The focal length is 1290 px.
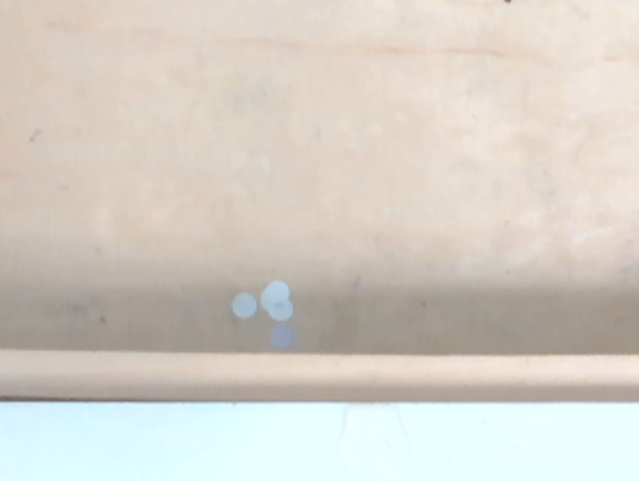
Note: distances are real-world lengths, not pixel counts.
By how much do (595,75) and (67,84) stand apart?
19.1 cm

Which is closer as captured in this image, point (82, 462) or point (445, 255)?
point (82, 462)

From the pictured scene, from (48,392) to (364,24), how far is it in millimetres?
199

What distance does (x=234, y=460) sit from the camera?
1.091 ft

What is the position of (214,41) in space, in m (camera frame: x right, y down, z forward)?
(-0.038, -0.072, 0.474)

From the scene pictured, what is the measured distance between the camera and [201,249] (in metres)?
0.459

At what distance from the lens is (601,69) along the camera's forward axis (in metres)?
0.485

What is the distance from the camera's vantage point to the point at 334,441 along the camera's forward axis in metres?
0.335

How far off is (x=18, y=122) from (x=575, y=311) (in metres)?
0.209

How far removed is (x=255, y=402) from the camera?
336 millimetres

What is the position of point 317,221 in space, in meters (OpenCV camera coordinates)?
(-0.001, -0.007, 0.465)

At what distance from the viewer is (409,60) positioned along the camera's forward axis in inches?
18.89

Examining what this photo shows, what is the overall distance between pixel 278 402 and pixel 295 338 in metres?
0.119

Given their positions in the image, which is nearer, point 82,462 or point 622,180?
point 82,462

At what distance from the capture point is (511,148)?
47.6 cm

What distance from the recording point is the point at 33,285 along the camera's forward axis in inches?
17.70

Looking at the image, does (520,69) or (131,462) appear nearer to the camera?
(131,462)

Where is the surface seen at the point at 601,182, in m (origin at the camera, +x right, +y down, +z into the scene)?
(0.101, -0.020, 0.476)

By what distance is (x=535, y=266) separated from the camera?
46.8cm

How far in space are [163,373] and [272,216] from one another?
123 millimetres

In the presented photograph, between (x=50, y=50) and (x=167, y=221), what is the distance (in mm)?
76
